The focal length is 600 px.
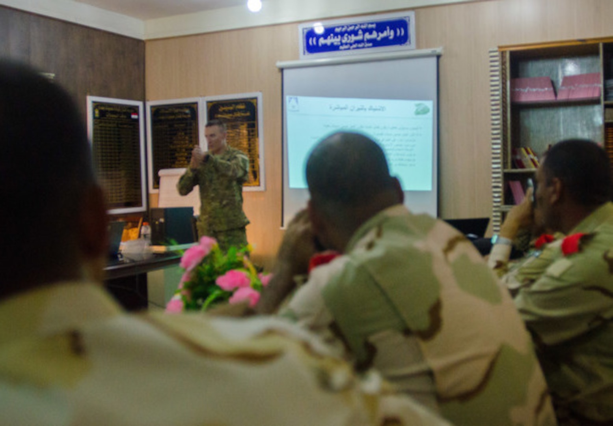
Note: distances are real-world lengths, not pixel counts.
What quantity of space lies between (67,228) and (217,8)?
217 inches

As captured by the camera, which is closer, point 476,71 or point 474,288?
point 474,288

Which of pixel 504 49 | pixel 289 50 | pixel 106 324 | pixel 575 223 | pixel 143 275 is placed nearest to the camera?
pixel 106 324

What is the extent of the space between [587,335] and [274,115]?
4248 millimetres

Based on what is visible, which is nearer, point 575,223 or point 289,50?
point 575,223

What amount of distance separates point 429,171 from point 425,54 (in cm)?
95

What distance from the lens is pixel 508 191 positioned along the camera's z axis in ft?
15.0

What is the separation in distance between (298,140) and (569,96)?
7.10ft

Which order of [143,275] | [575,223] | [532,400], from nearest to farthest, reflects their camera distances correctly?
[532,400]
[575,223]
[143,275]

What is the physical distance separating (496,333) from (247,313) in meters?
0.42

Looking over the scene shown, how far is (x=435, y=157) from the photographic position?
4891mm

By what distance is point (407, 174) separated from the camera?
492 centimetres

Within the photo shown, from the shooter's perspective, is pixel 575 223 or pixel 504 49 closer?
pixel 575 223

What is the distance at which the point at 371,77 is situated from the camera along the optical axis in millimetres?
5035

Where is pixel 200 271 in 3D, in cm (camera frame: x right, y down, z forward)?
(-26, 14, 149)

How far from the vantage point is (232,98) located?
18.5 feet

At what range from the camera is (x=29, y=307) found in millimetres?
447

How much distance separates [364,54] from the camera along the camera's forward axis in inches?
200

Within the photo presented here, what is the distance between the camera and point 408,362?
97cm

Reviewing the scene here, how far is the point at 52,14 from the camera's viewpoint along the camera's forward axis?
5141 millimetres

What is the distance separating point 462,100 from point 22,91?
15.3ft

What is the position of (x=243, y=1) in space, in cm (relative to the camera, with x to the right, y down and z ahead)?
(-57, -191, 544)

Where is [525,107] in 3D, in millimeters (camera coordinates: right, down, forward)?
(1731, -834, 4766)
